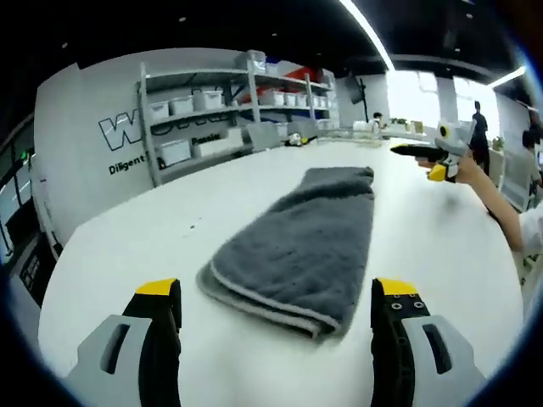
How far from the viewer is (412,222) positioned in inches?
9.43

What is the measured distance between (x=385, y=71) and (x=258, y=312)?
6.613 m

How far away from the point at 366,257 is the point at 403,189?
0.945ft

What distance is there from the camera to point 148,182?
197.8 cm

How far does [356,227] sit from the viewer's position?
0.757ft

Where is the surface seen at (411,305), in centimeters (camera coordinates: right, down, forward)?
(6.9, 5.3, 6.1)

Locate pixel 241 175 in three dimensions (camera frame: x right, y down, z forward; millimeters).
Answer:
(-126, -103, 661)

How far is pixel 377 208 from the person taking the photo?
1.004ft

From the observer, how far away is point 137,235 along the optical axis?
0.327 meters

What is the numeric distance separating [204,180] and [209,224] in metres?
0.407

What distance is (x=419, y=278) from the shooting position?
5.65 inches

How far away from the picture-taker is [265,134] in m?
2.236

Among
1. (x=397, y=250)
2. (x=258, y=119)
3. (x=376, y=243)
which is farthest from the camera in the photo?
(x=258, y=119)

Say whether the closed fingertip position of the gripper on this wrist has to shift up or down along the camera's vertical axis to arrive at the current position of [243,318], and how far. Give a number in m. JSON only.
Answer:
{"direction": "down", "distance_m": 0.063}

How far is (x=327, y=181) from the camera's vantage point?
0.332m

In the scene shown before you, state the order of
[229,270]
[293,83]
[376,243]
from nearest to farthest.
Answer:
1. [229,270]
2. [376,243]
3. [293,83]

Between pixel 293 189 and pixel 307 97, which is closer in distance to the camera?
pixel 293 189

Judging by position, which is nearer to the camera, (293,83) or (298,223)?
(298,223)

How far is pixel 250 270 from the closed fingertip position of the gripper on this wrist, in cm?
5.6

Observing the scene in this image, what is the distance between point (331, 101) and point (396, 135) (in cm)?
234.6

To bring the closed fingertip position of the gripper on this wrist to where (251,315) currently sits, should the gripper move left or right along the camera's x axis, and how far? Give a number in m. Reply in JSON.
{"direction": "left", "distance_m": 0.021}

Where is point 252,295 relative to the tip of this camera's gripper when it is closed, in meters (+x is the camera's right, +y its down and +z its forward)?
(-0.017, 0.031, 0.018)

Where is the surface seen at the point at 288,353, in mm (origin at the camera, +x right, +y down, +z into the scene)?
(11, 124, 110)

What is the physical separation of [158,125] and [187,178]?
185.0cm

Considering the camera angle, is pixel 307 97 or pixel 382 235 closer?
pixel 382 235

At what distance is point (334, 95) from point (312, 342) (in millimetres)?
5525

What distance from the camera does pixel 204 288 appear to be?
0.577 ft
